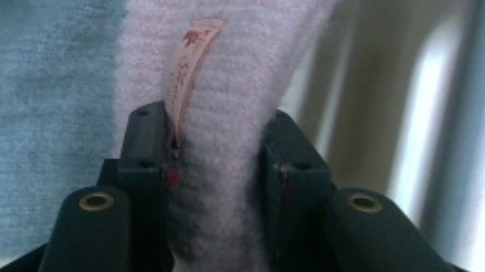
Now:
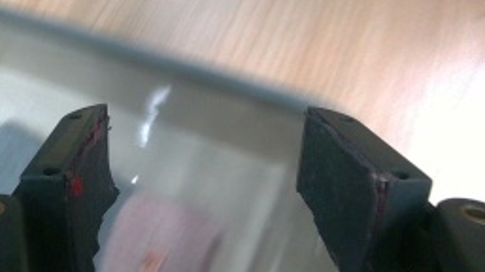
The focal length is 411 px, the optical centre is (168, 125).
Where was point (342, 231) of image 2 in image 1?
on the gripper
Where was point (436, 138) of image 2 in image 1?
out of view
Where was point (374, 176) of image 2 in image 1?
on the gripper
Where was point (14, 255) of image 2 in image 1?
on the gripper
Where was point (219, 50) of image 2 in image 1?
out of view
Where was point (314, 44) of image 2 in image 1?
out of view
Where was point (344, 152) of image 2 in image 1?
on the gripper
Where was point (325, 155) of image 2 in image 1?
on the gripper
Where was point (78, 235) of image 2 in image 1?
on the gripper
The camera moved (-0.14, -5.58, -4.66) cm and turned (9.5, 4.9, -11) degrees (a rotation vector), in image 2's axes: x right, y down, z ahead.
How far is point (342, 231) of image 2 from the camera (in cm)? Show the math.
Same point in image 1: it moves with the camera, so can't triangulate
Depth ≈ 8.1 cm
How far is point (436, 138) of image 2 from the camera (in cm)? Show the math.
Same point in image 1: out of view, so can't triangulate
Depth ≈ 21.0 cm
